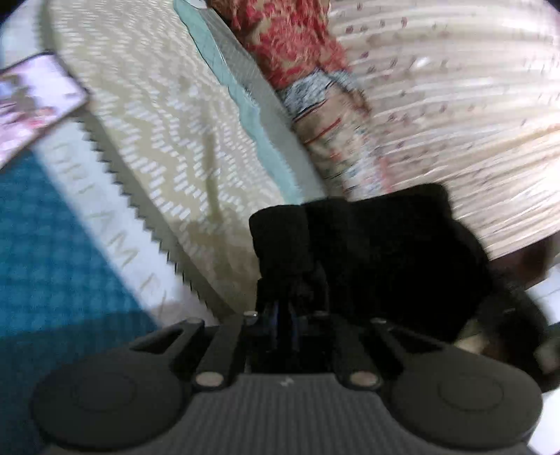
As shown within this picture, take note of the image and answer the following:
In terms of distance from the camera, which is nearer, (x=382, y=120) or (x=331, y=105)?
(x=331, y=105)

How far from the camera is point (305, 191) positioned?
488 mm

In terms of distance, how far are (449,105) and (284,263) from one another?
1356 millimetres

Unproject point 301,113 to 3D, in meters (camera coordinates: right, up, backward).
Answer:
(0.034, 0.282, -0.537)

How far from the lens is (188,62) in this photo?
24.7cm

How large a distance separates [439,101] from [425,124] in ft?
0.490

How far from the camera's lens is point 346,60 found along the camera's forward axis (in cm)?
73.7

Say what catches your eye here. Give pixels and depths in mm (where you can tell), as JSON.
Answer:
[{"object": "cream zigzag bedspread", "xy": [157, 116], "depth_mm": 176}, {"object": "phone", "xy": [31, 104]}, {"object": "black pants", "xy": [378, 245]}]

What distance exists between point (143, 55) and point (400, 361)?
0.949ft

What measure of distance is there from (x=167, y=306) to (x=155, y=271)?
22 millimetres

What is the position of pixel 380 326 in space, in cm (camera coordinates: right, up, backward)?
(3.4, -3.1, -8.5)

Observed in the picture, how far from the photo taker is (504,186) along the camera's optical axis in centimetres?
112.5

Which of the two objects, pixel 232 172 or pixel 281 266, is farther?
pixel 232 172

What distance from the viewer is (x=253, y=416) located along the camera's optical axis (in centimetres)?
4.6

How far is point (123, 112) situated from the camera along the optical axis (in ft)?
0.471

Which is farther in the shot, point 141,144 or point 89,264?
point 141,144

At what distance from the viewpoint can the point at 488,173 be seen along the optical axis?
111.9cm

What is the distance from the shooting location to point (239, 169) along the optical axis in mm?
271
